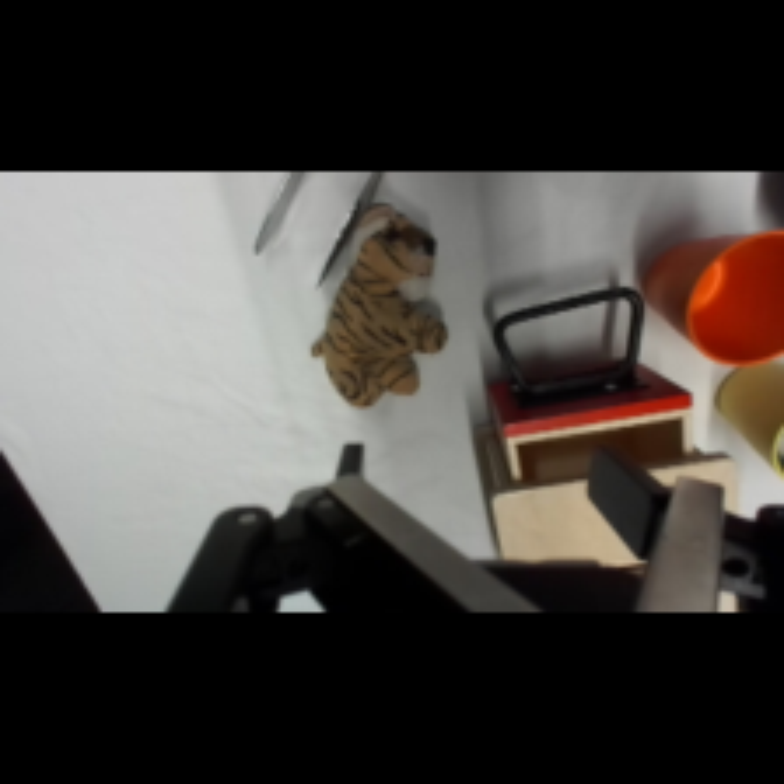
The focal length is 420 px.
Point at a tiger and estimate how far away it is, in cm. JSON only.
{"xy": [372, 337], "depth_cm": 28.4}
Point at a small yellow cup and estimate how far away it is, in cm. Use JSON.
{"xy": [754, 397], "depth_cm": 31.6}
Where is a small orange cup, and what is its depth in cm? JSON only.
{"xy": [726, 295], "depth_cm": 31.4}
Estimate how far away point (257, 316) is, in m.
0.36
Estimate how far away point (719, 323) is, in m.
0.31
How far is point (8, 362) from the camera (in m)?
0.39
